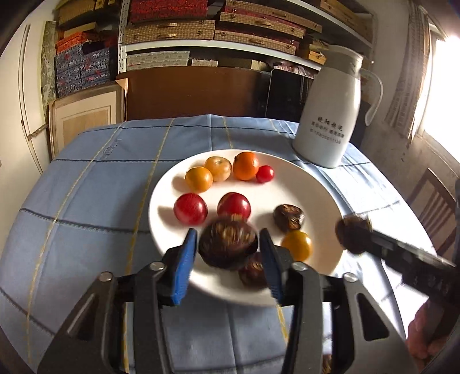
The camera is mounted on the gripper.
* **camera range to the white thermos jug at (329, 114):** 31 centimetres
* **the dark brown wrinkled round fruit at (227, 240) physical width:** 4 centimetres
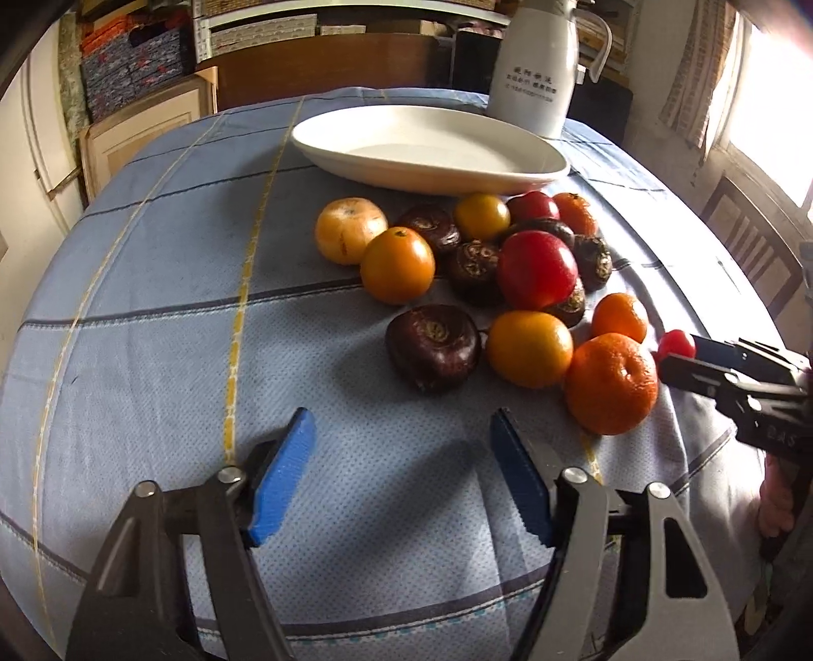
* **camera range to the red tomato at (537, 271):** 13 centimetres
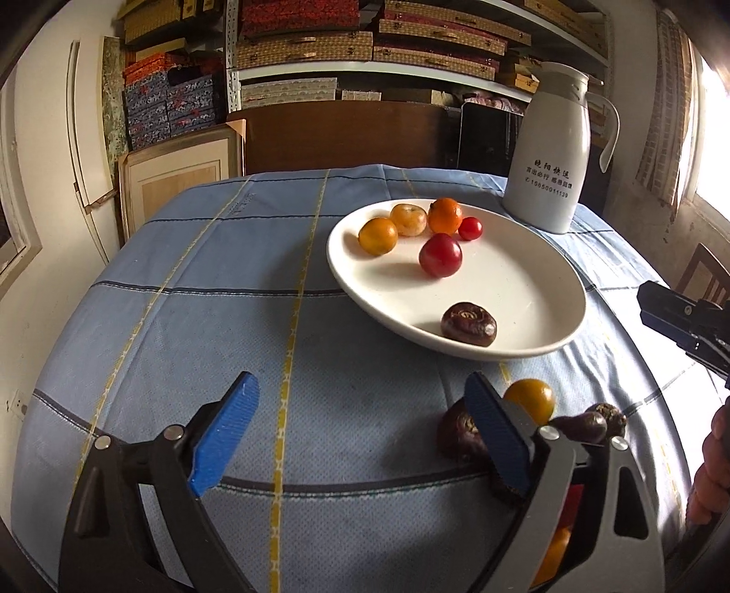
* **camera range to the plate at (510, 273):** 27 centimetres
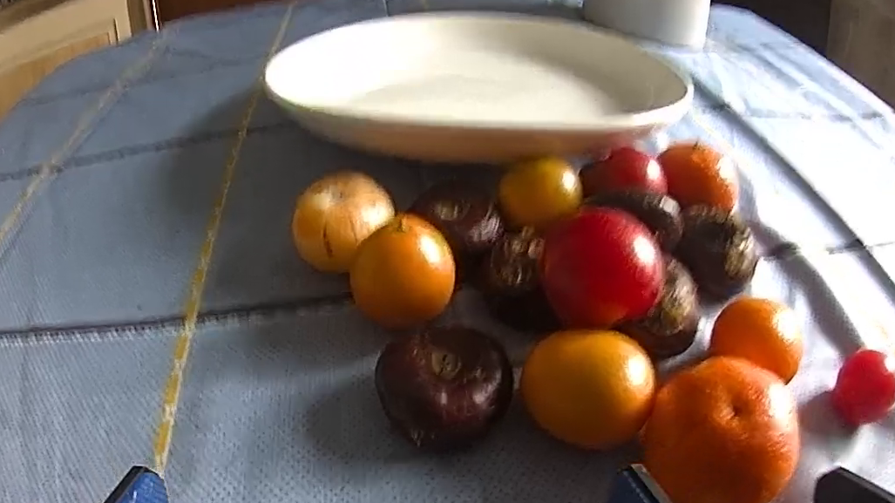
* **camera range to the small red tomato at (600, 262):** 15 centimetres
